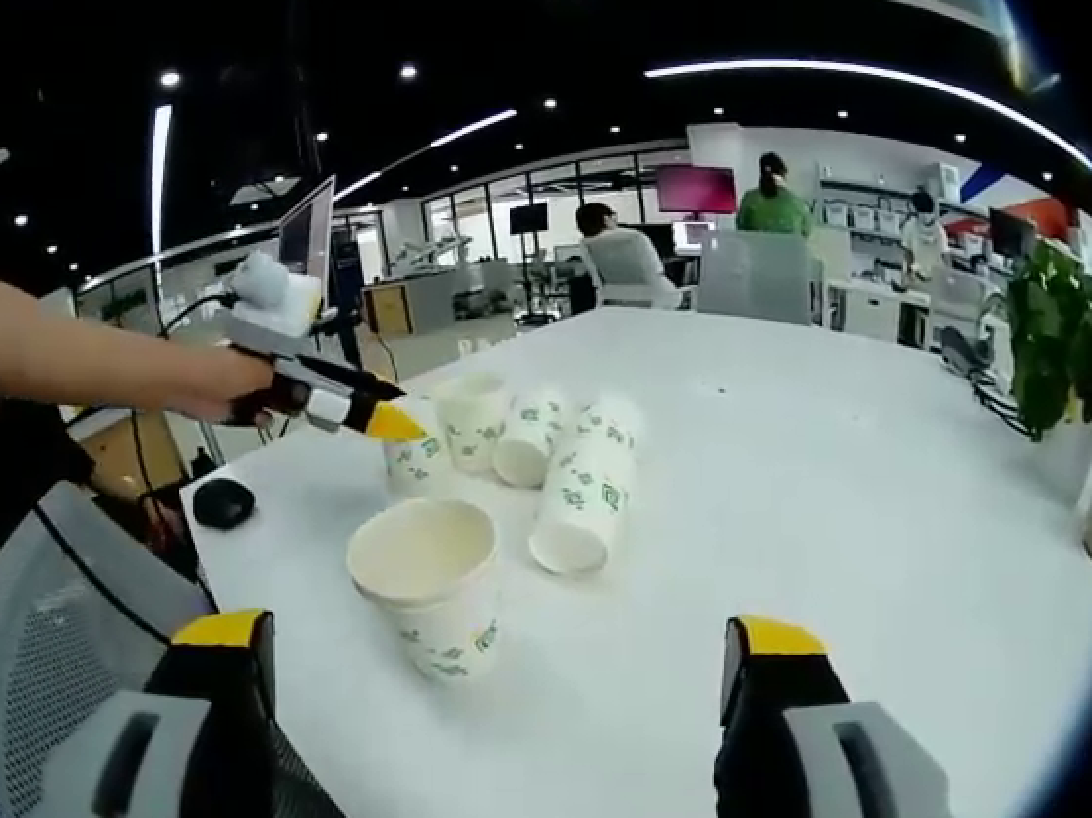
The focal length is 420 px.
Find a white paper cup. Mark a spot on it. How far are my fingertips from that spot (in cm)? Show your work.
Where the fingertips would meet: at (531, 590), depth ≈ 12.8 cm
White paper cup: at (475, 398), depth ≈ 37.5 cm
Forward = object depth − fingertip depth = 37.5 − 12.8 = 24.7 cm
Right of the fingertips ≈ -3.1 cm
Down from the fingertips ≈ -7.6 cm
Straight-line distance = √(forward² + right² + down²) = √(24.7² + (-3.1)² + (-7.6)²) = 26.0 cm
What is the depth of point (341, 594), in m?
0.273
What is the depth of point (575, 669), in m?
0.199
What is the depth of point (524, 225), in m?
4.138
